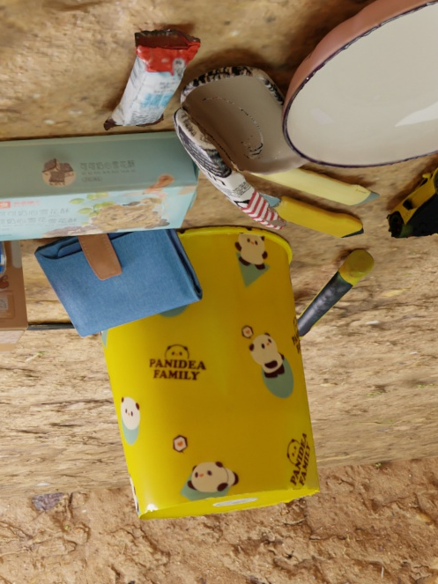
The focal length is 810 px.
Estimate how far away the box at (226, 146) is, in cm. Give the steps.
Opposite edges: (205, 73), (283, 227)
Actual size parallel to the image plane ≈ 12.7 cm
Apparent size = sqrt((283 - 205)^2 + (227 - 73)^2) = 173 px
Distance from the camera = focal length * actual size / apparent size = 810 * 12.7 / 173 = 59.5 cm
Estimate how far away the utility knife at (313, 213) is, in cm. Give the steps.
Opposite edges: (265, 199), (362, 226)
Actual size parallel to the image plane ≈ 9.5 cm
Apparent size = sqrt((362 - 265)^2 + (226 - 199)^2) = 101 px
Distance from the camera = focal length * actual size / apparent size = 810 * 9.5 / 101 = 76.2 cm
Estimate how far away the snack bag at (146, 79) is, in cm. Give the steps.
Opposite edges: (171, 28), (137, 126)
Actual size parallel to the image plane ≈ 6.9 cm
Apparent size = sqrt((171 - 137)^2 + (126 - 28)^2) = 104 px
Distance from the camera = focal length * actual size / apparent size = 810 * 6.9 / 104 = 53.7 cm
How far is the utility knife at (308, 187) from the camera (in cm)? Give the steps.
Opposite edges: (254, 173), (361, 204)
Actual size parallel to the image plane ≈ 9.6 cm
Apparent size = sqrt((361 - 254)^2 + (204 - 173)^2) = 111 px
Distance from the camera = focal length * actual size / apparent size = 810 * 9.6 / 111 = 70.1 cm
